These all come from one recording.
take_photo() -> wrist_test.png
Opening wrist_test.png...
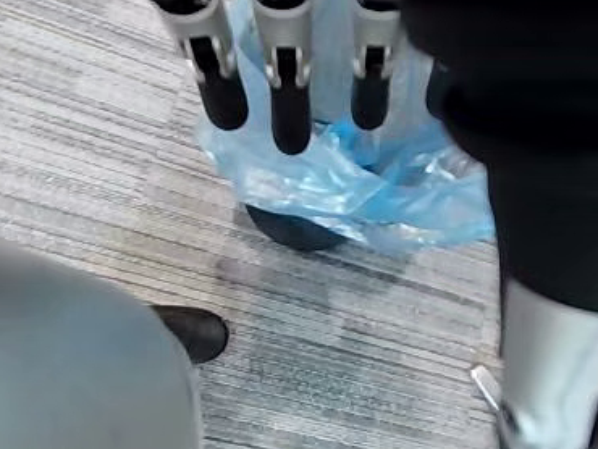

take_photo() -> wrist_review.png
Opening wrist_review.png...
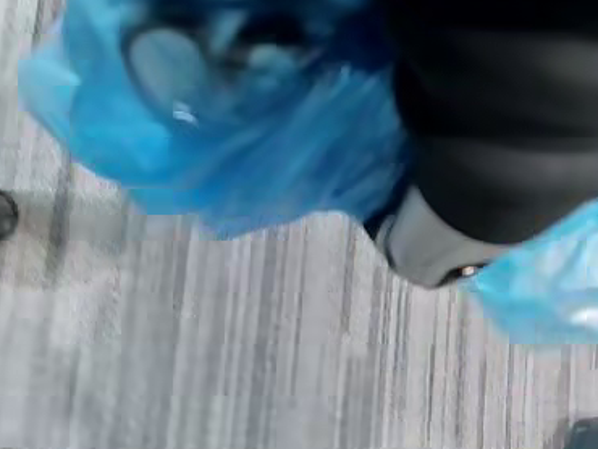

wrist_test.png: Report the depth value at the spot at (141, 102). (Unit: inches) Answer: 24.1 inches or so.
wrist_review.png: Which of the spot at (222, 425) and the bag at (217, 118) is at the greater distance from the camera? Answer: The more distant is the spot at (222, 425).
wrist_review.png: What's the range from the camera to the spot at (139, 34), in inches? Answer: About 3.0 inches.
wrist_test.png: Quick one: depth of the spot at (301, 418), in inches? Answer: The depth is 22.5 inches.
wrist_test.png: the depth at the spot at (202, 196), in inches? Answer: Estimated at 23.8 inches.
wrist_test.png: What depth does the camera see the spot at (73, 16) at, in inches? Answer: Depth: 24.5 inches.
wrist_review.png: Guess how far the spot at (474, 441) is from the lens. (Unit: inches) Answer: Roughly 29.3 inches from the viewpoint.
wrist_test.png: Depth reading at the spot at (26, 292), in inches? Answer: That's 4.5 inches.
